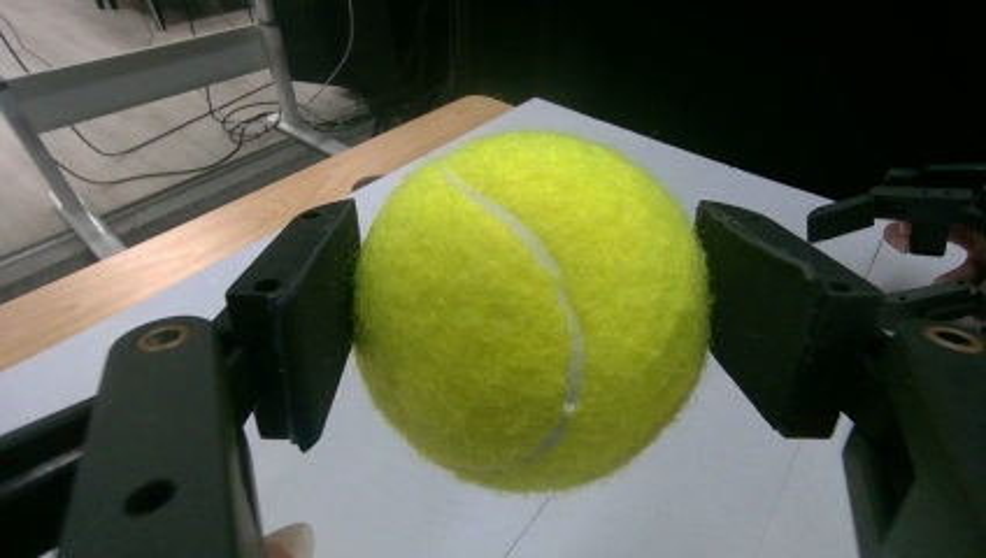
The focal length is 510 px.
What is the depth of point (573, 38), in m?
1.360
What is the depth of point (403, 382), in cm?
9.0
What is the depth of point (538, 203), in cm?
8.3
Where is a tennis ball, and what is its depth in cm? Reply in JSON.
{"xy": [531, 284], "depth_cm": 8.0}
